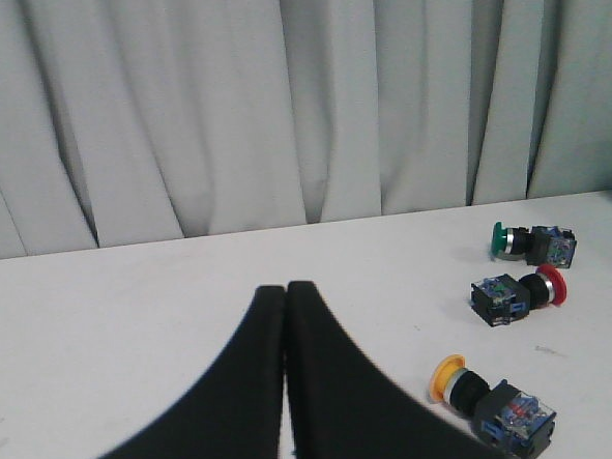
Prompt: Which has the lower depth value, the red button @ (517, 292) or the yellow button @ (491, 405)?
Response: The yellow button sits closer.

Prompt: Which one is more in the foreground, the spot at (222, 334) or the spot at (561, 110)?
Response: Going with the spot at (222, 334).

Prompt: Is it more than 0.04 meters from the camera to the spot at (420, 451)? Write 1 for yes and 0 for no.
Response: 1

